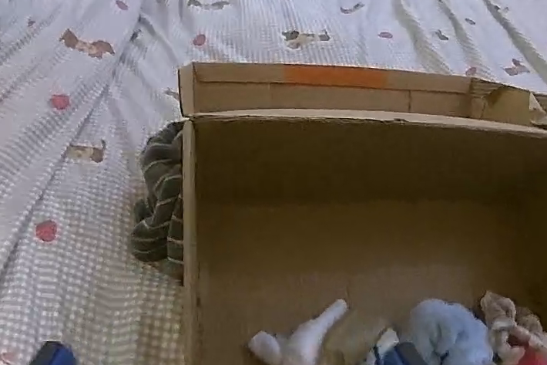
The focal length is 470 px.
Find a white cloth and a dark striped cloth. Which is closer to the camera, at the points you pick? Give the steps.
White cloth: at (311, 342), depth ≈ 28.3 cm
Dark striped cloth: at (161, 203), depth ≈ 36.7 cm
Depths: 28.3 < 36.7
Closer: white cloth
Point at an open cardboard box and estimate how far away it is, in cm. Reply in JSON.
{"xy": [388, 187], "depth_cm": 34.1}
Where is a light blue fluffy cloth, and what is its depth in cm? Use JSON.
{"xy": [454, 338], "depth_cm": 27.6}
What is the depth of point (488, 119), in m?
0.405
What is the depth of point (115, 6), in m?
0.673
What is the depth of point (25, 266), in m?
0.364
